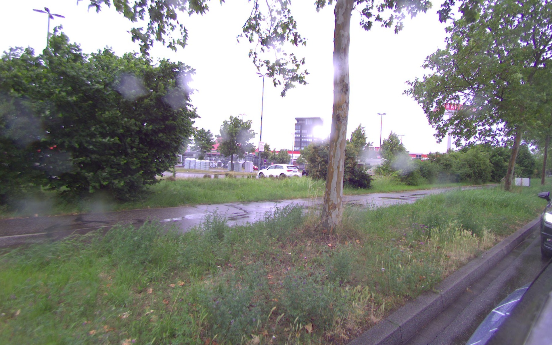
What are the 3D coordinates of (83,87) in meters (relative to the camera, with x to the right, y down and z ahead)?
(-4.96, -2.06, 7.51)

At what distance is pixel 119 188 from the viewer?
8312mm

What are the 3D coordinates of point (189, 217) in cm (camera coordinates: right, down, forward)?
(-220, 123, 757)

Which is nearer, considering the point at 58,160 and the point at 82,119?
the point at 58,160

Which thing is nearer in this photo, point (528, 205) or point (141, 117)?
point (141, 117)

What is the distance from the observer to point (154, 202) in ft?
30.2

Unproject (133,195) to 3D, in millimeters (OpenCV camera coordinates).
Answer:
(-4693, 841, 9648)

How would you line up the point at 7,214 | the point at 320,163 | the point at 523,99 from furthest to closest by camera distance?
1. the point at 320,163
2. the point at 523,99
3. the point at 7,214

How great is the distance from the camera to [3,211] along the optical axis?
7.07 meters

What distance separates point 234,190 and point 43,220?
8.01 m

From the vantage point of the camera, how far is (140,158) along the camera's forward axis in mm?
8422

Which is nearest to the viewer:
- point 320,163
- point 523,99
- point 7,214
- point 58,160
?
point 7,214

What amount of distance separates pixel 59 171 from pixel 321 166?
13.4 m

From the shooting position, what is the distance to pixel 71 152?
27.1 ft

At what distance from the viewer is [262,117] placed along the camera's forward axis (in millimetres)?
36802

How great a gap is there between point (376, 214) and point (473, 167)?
31.3 meters

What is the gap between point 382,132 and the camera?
5789 centimetres

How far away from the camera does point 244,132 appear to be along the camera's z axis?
3742 cm

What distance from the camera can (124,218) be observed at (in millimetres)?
7190

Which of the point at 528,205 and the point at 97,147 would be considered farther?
the point at 528,205

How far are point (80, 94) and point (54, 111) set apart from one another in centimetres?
76

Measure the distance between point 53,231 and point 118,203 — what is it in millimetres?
1768

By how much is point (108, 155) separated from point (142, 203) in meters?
1.75
